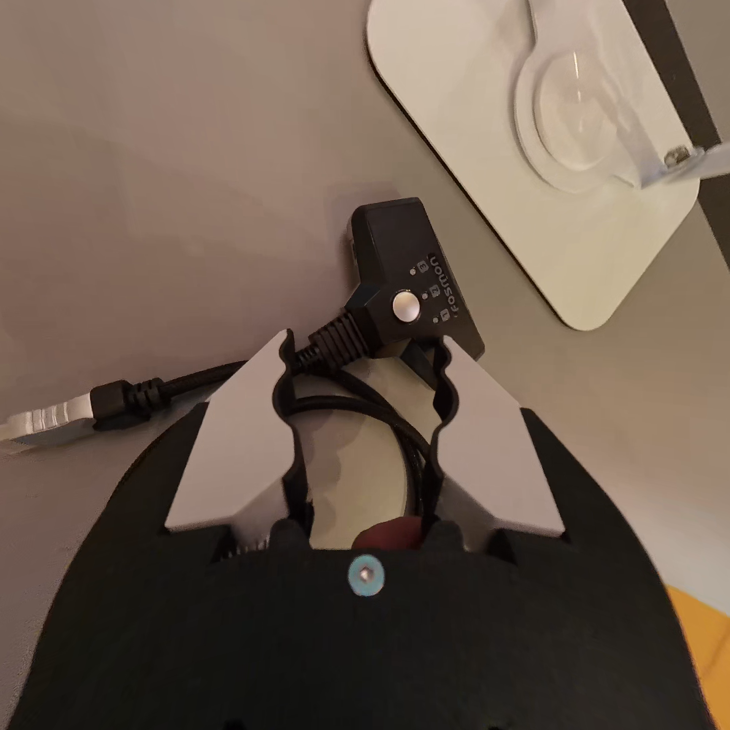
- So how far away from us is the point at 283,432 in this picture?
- 8.1 cm
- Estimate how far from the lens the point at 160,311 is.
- 13.6 cm
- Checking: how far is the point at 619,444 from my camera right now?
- 22.7 cm
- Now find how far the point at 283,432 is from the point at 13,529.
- 14.0 cm
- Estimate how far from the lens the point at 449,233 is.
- 17.5 cm
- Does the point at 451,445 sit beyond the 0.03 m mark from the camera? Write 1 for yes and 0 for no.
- 1
